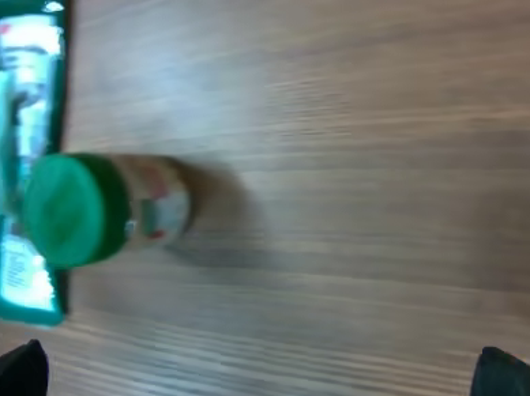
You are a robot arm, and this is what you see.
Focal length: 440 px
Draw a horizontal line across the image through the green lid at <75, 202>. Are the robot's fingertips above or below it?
below

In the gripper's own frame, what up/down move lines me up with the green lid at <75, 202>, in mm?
27mm down

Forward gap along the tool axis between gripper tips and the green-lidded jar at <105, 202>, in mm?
approximately 143mm

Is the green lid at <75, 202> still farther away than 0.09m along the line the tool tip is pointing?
yes

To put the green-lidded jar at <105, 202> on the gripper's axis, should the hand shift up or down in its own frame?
down

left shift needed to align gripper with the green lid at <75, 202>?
yes

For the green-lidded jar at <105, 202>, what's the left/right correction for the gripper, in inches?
3.3in to the left

